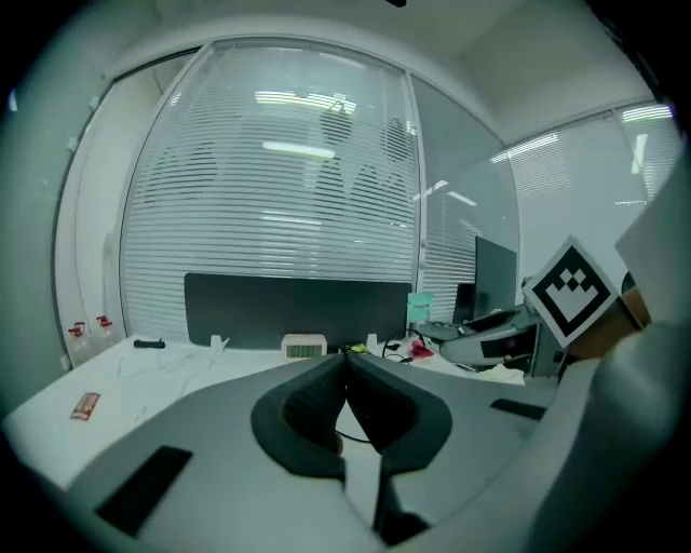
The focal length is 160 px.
Depth-wise, the surface at <435, 157> or the surface at <298, 211>: which comes first?
the surface at <298, 211>
Compute the norm of the vector from the surface at <258, 238> to the surface at <435, 157>. Roughly is fine.
0.96 m
Say the depth of the surface at <258, 238>. Roughly is fine.
0.52 m
Depth ordering question: the surface at <224, 227> in front of the surface at <412, 323> relative to the camera?
yep
How far from the surface at <266, 338> is the surface at <224, 227>? Roughly is fine.
0.41 m
